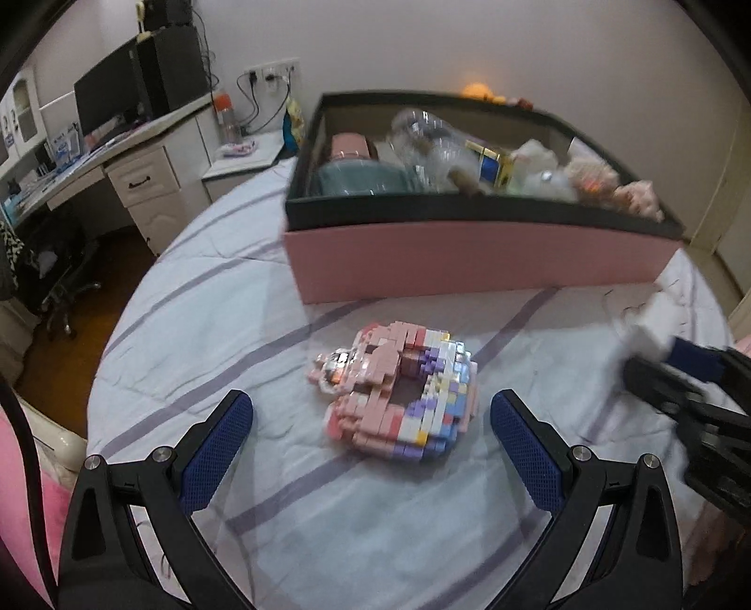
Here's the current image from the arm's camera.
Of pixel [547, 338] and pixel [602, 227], pixel [602, 227] is higher.
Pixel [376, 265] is 2 centimetres above the table.
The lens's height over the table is 11 centimetres.
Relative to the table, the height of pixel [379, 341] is 2 centimetres.
